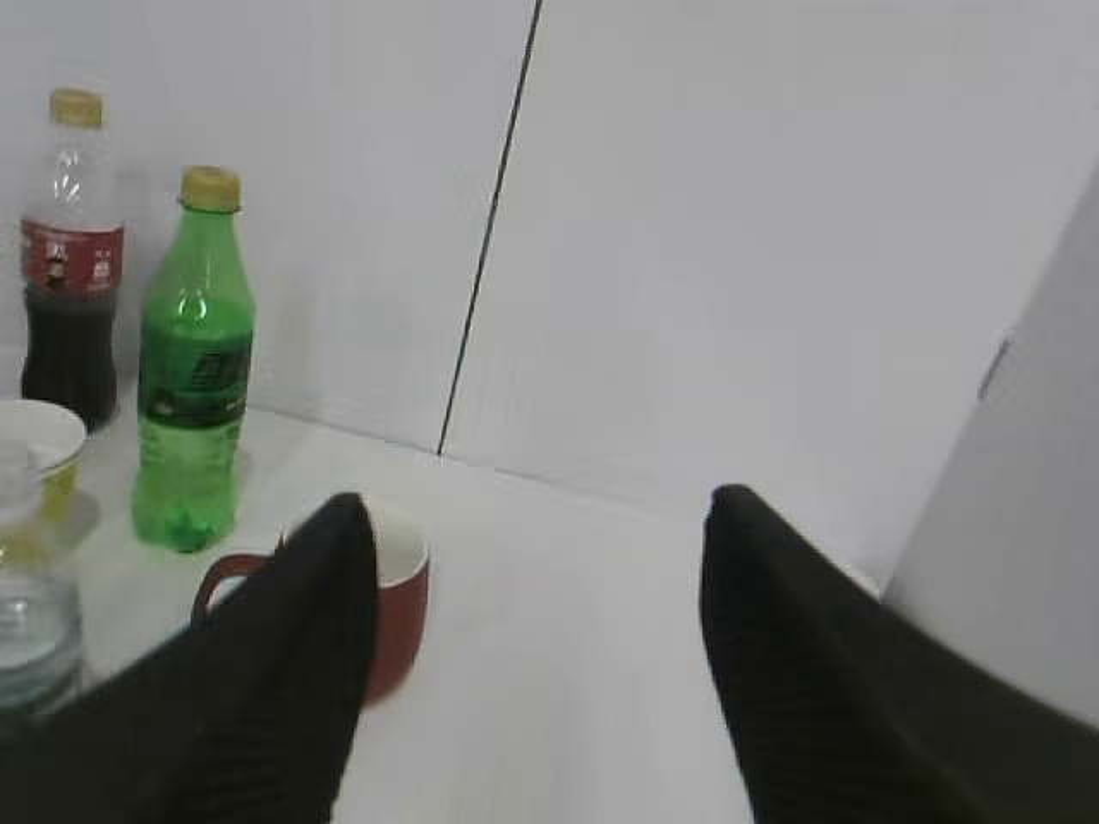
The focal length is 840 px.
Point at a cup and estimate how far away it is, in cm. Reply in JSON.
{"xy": [399, 541], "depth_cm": 44.8}
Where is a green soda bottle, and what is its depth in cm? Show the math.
Position in the image: (200, 308)
Endpoints: (176, 547), (213, 168)
Size in pixels = √((213 - 176)² + (547 - 168)²) = 381 px
Actual size ≈ 22.6 cm
Depth = focal length × actual size / size in pixels = 840 × 22.6 / 381 = 49.8 cm
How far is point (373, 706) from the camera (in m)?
0.437
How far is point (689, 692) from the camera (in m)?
0.495
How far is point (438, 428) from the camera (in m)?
0.708
